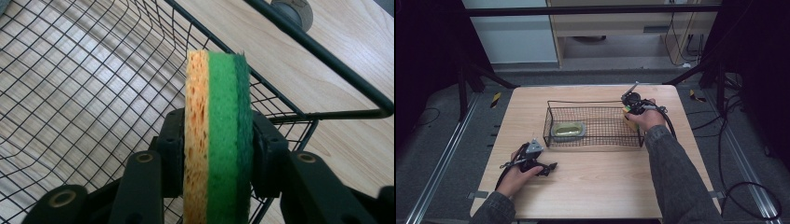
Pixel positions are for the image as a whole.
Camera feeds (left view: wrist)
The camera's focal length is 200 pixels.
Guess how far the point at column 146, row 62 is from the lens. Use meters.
0.176 m
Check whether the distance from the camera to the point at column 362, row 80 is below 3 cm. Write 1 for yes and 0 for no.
0
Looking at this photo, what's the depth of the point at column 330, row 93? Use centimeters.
20.5 cm
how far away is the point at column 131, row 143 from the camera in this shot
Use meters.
0.166 m
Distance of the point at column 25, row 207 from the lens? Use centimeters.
14.9 cm
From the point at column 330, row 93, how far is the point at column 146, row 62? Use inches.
7.3 in
